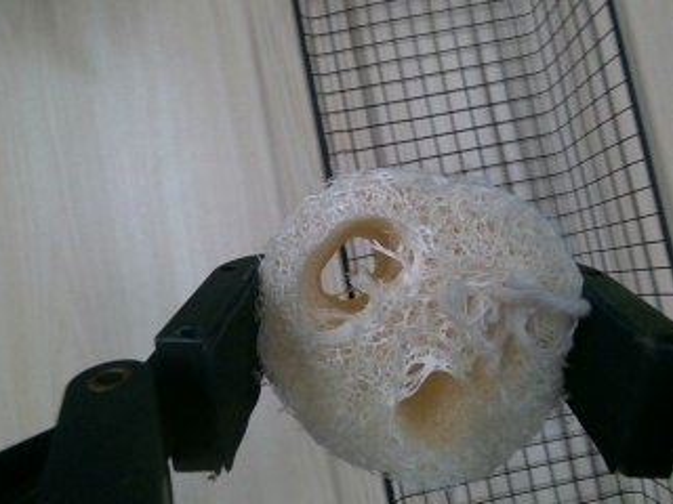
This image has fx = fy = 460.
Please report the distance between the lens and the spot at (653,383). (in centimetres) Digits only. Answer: 6.2
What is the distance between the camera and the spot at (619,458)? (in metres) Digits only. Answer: 0.068
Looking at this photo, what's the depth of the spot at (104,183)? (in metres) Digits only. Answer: 0.288
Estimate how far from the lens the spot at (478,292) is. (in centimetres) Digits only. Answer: 6.8
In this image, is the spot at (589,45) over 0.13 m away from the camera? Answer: Yes.
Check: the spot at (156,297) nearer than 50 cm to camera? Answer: Yes.
